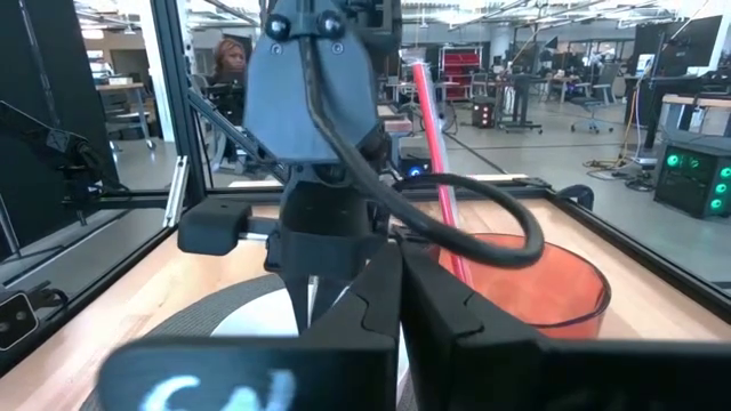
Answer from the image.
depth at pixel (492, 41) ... 402.8 cm
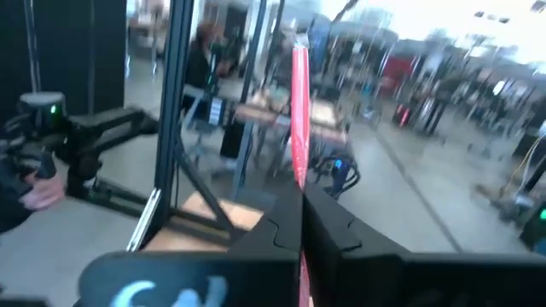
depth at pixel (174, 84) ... 44.4 cm
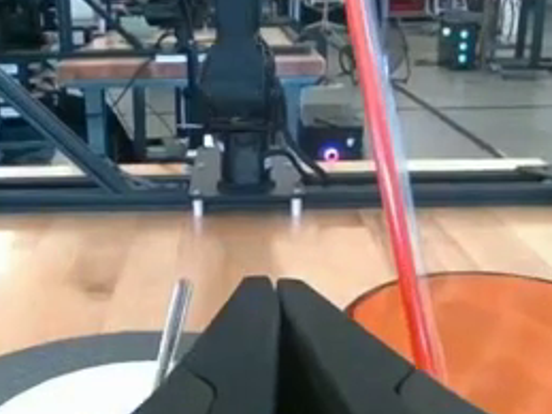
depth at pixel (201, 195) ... 67.9 cm
